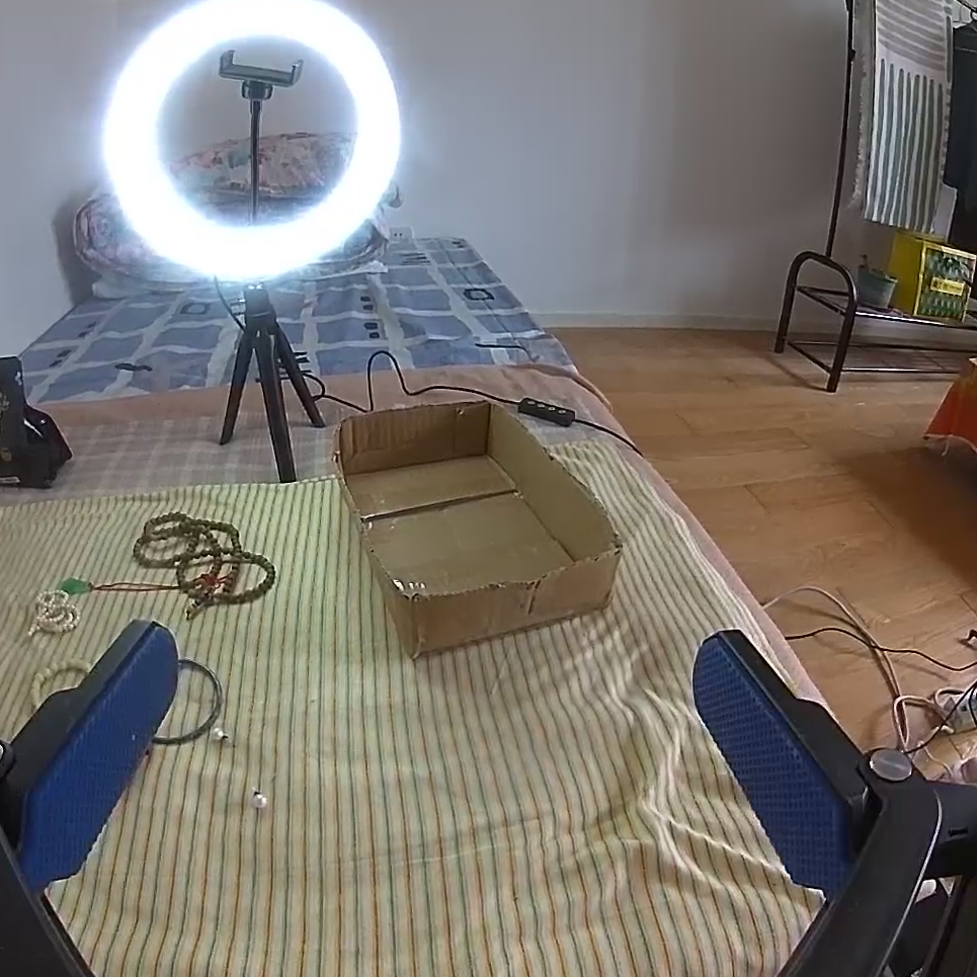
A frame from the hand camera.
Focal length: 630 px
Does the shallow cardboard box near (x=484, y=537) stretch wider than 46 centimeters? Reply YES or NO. NO
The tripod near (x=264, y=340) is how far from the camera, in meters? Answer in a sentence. Looking through the camera, the tripod near (x=264, y=340) is about 0.601 meters away.
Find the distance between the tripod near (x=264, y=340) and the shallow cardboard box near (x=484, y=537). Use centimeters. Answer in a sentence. distance from the tripod near (x=264, y=340) to the shallow cardboard box near (x=484, y=537) is roughly 28.8 centimeters
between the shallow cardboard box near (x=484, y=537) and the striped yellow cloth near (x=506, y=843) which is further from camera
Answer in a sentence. In terms of distance to the camera, between the shallow cardboard box near (x=484, y=537) and the striped yellow cloth near (x=506, y=843) the larger belongs to the shallow cardboard box.
